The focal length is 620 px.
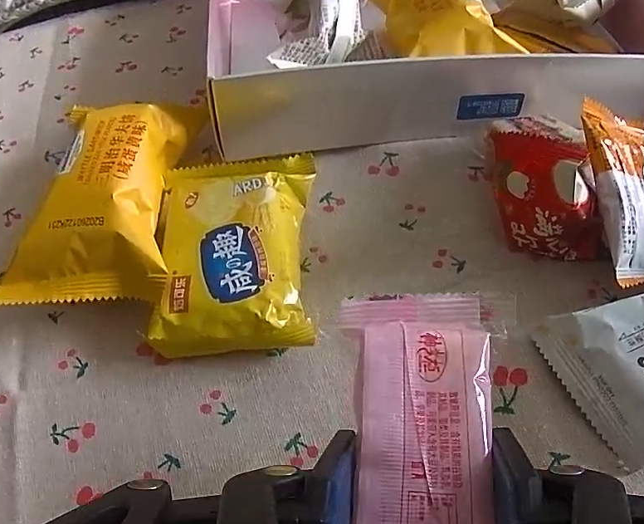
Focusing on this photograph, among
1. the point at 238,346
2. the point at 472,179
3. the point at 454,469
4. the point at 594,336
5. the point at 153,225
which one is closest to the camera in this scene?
the point at 454,469

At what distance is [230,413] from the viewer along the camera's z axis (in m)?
0.211

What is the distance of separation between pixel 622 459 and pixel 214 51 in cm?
24.4

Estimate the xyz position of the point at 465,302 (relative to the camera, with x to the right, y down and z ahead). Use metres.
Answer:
(0.036, 0.010, 0.153)

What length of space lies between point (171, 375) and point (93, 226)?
0.062 metres

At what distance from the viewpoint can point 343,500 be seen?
111 millimetres

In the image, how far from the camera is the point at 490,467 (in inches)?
4.96

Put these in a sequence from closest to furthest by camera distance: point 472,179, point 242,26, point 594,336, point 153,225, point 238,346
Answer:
point 594,336 < point 238,346 < point 153,225 < point 472,179 < point 242,26

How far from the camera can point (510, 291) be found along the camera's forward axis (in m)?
0.231

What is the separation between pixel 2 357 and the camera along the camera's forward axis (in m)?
0.229

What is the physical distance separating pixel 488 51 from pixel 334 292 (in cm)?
14.1

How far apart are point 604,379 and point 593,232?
0.060 meters

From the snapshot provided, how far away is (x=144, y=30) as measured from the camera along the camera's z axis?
0.380 metres

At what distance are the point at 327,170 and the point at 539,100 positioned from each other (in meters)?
0.106

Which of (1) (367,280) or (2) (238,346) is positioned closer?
(2) (238,346)

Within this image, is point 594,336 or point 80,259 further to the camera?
point 80,259

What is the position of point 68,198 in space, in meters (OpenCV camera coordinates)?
(-0.098, -0.025, 0.225)

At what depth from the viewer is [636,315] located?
200mm

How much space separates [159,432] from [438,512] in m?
0.119

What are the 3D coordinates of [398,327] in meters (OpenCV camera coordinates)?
(0.019, 0.016, 0.150)

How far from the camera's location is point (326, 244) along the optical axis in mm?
258

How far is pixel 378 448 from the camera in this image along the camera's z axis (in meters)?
0.132

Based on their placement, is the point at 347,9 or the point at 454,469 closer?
the point at 454,469
